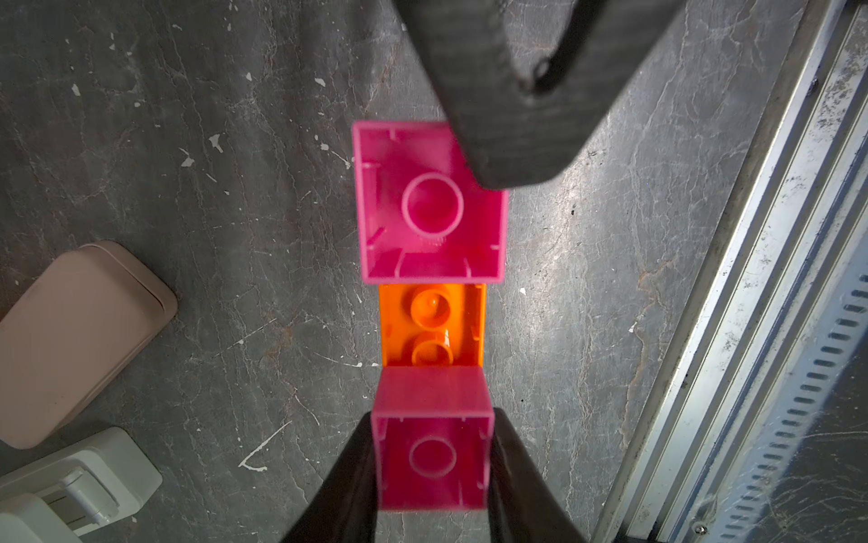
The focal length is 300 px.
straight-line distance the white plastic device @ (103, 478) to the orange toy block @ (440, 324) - 33cm
